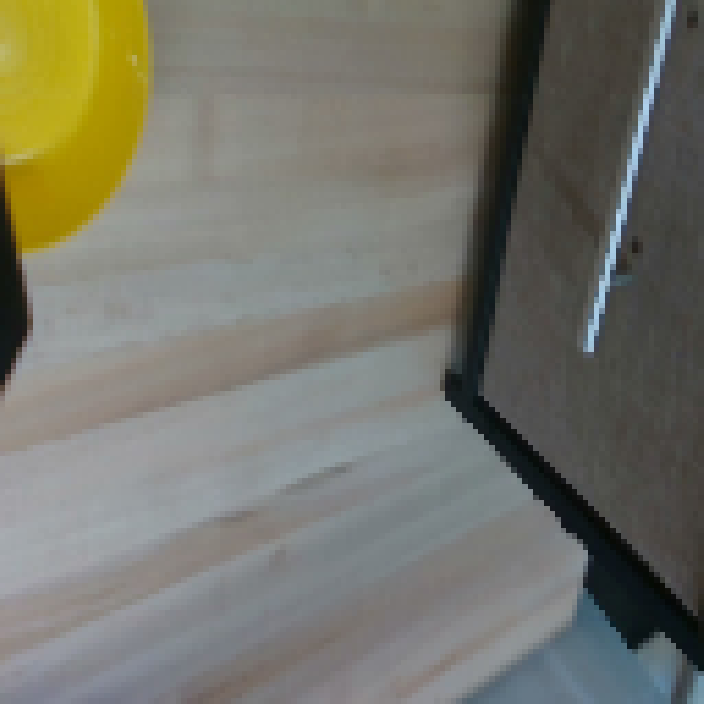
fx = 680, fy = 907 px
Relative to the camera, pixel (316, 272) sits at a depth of 0.474 m.
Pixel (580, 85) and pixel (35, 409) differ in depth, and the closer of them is pixel (35, 409).
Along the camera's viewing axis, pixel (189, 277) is 0.417 m out.
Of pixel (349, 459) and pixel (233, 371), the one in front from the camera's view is pixel (233, 371).
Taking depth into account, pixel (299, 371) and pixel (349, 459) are 0.090 m apart.
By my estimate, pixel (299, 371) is 0.493 m from the camera.
